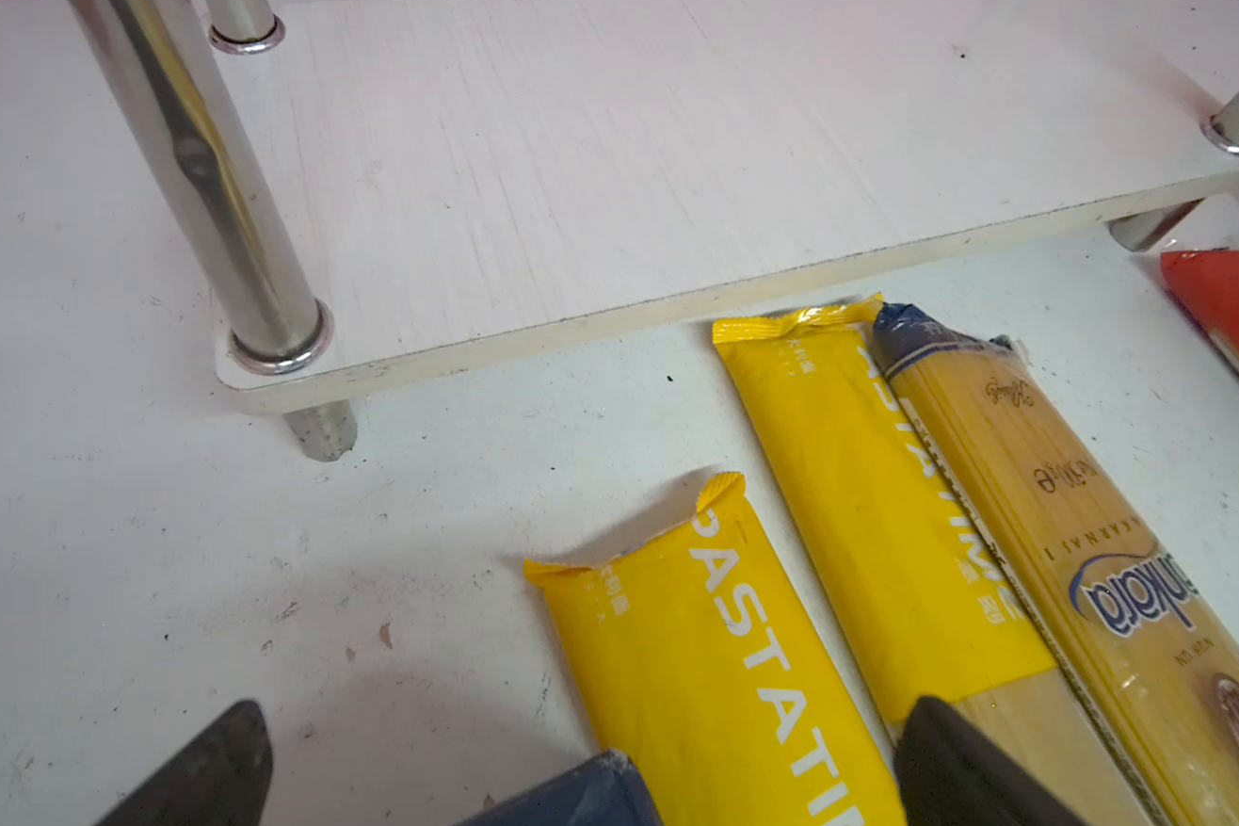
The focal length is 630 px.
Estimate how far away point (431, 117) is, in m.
0.266
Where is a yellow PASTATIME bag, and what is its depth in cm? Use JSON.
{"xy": [942, 634], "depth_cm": 21.2}
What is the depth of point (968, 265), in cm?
35.2
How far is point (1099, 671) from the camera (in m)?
0.210
